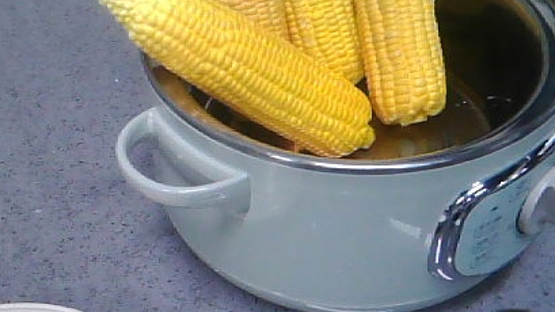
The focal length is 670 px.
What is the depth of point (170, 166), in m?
0.34
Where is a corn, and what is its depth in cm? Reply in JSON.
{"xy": [247, 67], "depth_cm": 34.4}
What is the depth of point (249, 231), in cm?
34.1
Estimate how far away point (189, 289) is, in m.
0.42
